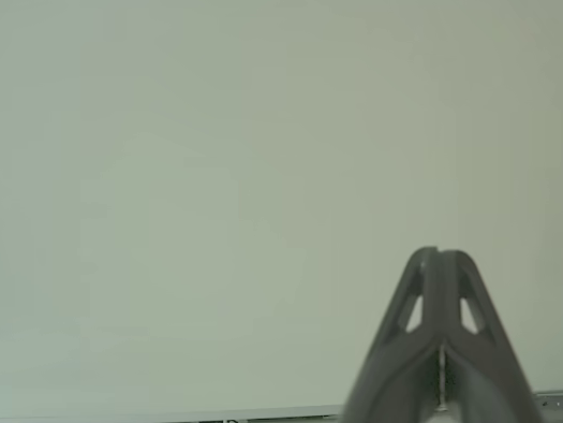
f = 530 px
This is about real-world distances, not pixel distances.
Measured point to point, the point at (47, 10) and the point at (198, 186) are 24.2 cm apart.
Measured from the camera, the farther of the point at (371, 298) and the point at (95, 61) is the point at (371, 298).
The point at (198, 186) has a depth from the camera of 71.2 cm.
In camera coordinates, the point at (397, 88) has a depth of 61.2 cm.
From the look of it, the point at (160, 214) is 73.8 cm from the camera.
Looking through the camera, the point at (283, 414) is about 91.6 cm away.
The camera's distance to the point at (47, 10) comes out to 62.2 cm.
